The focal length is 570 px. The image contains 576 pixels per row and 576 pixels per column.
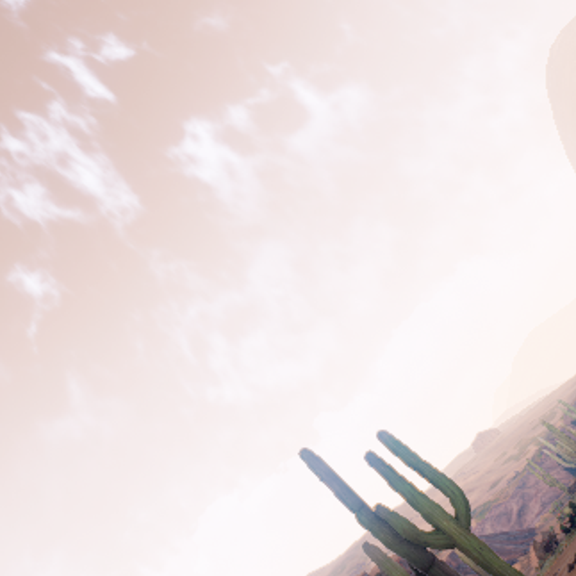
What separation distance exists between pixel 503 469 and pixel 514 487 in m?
12.5

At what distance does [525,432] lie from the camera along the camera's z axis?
274 ft

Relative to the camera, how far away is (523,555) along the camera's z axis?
32.9 m

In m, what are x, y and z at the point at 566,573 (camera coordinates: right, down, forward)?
(5.36, 5.57, 12.91)

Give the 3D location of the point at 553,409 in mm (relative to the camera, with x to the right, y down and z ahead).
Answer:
(33611, 15043, 82248)

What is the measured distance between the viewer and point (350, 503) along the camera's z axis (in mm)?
8930

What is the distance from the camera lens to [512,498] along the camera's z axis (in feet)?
201

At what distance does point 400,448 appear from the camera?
28.4 ft

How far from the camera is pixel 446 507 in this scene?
76107 millimetres

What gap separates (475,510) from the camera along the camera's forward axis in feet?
220

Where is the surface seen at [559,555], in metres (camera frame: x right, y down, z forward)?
(7.10, 7.09, 17.48)

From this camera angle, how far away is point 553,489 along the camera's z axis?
2353 inches

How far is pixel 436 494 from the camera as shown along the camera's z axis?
8343 centimetres
